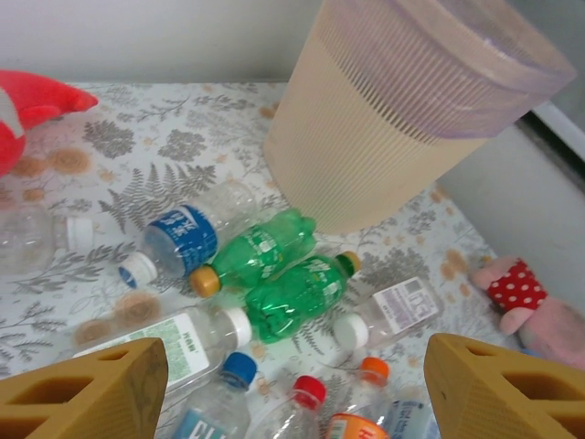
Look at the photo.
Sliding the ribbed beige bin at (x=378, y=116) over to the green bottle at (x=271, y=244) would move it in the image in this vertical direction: down.
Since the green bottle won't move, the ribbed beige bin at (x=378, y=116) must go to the left in the image to meet it.
